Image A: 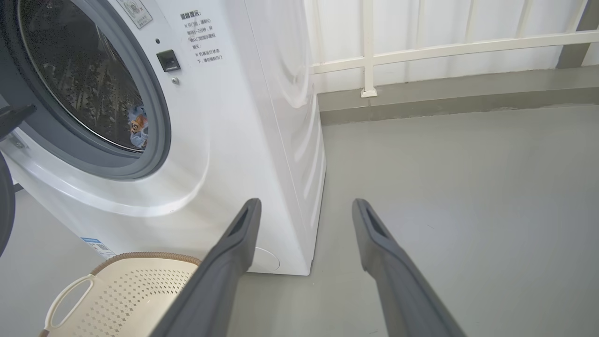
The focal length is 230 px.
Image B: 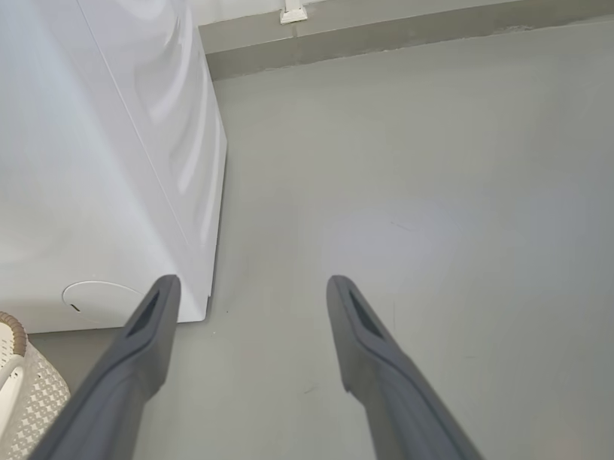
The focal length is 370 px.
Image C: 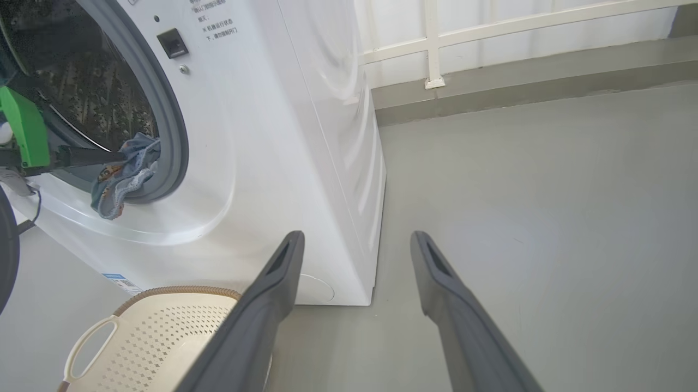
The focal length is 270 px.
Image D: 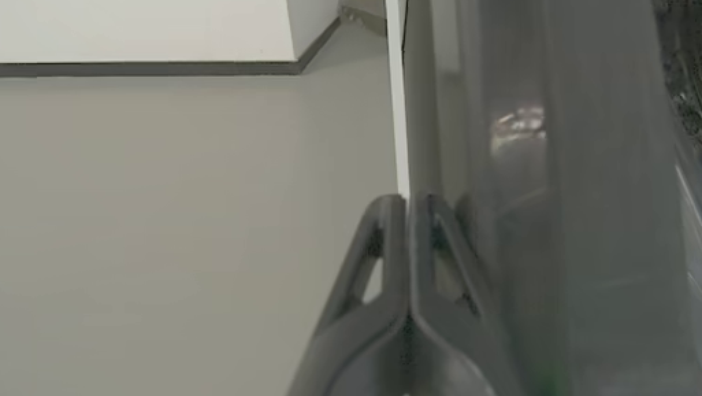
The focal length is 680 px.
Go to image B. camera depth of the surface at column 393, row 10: 36.7 in
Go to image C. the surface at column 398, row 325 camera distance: 16.7 in
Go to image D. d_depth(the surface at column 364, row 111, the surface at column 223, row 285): 15.3 in
